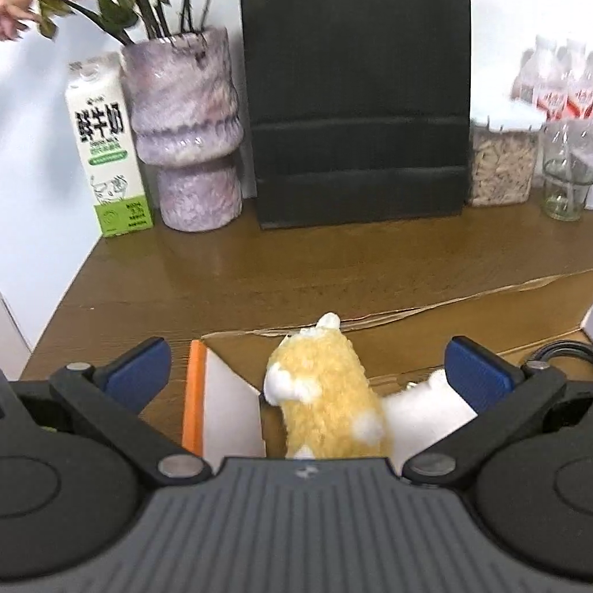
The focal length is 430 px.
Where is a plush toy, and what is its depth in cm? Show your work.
Pixel: (316, 380)
Edges: (282, 412), (368, 381)
Apparent span = √((368 − 282)² + (412 − 381)²) = 91 px
Physical span ≈ 5.2 cm
Depth = focal length × physical span ÷ apparent span = 430 × 5.2 ÷ 91 = 24.6 cm
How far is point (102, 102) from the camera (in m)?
0.46
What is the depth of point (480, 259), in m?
0.44
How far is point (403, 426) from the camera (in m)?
0.22
